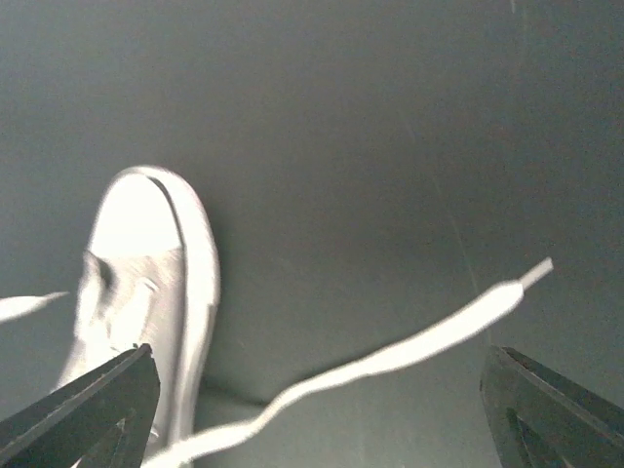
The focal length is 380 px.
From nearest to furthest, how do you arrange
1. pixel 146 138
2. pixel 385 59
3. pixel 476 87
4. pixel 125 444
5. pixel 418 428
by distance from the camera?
pixel 125 444 < pixel 418 428 < pixel 476 87 < pixel 385 59 < pixel 146 138

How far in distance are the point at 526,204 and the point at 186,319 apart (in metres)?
0.197

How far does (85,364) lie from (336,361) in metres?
0.133

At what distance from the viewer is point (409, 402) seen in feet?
0.646

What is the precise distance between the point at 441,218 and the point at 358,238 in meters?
0.048

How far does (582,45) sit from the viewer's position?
0.691 ft

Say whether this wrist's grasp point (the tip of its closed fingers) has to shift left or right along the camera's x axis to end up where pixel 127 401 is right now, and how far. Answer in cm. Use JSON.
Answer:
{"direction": "left", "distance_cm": 4.1}

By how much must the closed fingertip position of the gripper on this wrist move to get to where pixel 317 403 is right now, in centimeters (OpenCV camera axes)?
(0.2, 6.0, 11.6)

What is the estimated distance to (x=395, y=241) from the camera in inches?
8.61

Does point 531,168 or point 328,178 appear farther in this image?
point 328,178

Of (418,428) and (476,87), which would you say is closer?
(418,428)

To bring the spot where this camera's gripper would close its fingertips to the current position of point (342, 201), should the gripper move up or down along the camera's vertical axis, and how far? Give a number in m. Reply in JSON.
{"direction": "up", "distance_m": 0.054}

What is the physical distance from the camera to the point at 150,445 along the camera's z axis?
0.617 feet

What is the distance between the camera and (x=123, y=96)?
31.8 cm

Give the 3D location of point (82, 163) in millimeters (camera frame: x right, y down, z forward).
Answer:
(-188, -60, 315)

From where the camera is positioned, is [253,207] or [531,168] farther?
[253,207]

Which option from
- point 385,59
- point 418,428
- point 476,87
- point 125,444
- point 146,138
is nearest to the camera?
point 125,444

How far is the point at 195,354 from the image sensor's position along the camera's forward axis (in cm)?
22.1

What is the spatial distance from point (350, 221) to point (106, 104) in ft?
0.789

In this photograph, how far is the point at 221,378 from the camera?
23.3 centimetres

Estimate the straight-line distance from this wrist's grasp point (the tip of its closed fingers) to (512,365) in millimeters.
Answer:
44

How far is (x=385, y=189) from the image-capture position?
228mm

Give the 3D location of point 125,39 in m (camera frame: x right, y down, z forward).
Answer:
(-0.162, -0.173, 0.334)

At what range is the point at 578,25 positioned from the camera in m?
0.214

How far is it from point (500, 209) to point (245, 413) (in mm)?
185

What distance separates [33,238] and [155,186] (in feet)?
0.529

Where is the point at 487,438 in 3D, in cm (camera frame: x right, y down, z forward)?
(8.7, 9.8, 18.2)
